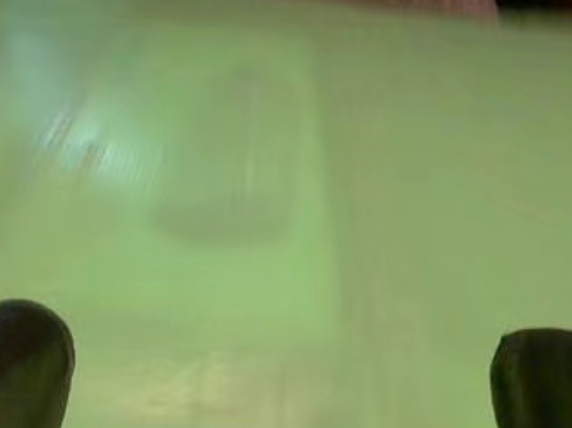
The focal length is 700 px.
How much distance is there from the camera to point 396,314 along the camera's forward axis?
282 mm

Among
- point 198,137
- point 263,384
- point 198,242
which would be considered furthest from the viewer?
point 198,137

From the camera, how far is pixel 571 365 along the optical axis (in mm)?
88

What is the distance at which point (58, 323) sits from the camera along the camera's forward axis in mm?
96

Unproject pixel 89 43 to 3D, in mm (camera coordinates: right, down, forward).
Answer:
(-129, -111, 457)

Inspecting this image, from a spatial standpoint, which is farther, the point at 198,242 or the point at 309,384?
the point at 198,242

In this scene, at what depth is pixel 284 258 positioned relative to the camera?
0.300 metres

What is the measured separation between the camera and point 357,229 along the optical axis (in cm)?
32.7

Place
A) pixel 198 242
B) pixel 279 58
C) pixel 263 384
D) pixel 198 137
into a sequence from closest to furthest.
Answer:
1. pixel 263 384
2. pixel 198 242
3. pixel 198 137
4. pixel 279 58

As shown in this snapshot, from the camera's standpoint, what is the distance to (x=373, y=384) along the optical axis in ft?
0.812

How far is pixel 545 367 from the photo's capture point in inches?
3.63

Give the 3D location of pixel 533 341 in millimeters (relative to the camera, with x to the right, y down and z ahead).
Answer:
(34, 18, 96)

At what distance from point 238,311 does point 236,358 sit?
0.026 meters

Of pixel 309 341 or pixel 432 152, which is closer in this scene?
pixel 309 341

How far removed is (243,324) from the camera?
0.262 meters

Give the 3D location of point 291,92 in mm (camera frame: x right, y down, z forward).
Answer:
(2, -73, 436)

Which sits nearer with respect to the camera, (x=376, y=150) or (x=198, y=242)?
(x=198, y=242)

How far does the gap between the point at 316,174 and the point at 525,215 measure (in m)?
0.106

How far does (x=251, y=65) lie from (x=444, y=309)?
23.6 cm

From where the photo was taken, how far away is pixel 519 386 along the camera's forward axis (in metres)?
0.098

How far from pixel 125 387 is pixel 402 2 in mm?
712

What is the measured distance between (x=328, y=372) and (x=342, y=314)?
1.29 inches
